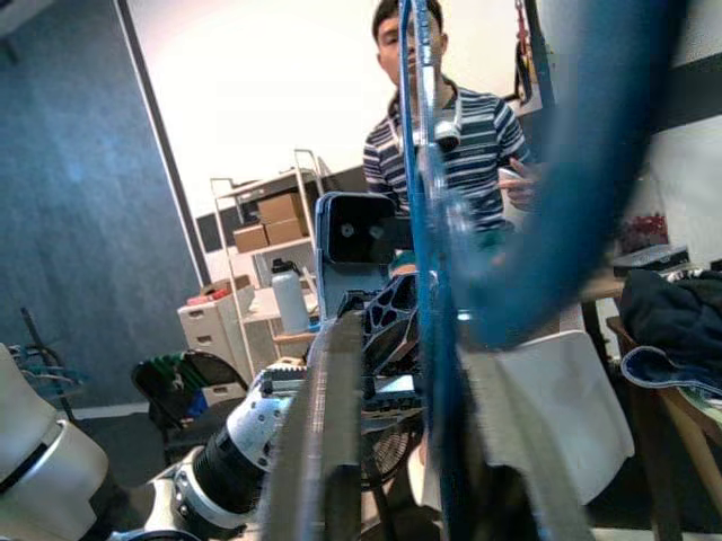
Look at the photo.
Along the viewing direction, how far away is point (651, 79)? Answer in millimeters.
Estimated at 58 millimeters.
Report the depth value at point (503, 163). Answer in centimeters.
The depth is 118.3 centimeters.
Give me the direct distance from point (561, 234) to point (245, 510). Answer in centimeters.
Approximately 30.3 centimeters.
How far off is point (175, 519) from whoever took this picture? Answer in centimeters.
Estimated at 28.9 centimeters.
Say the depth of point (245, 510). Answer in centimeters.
It's about 29.6 centimeters away.
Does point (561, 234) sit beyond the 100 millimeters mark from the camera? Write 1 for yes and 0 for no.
0
